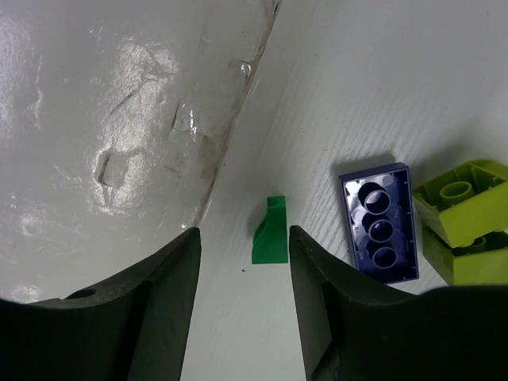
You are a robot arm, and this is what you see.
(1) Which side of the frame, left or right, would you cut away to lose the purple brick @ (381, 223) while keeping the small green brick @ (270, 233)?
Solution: right
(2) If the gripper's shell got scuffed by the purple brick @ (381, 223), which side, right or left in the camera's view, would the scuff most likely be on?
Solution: right
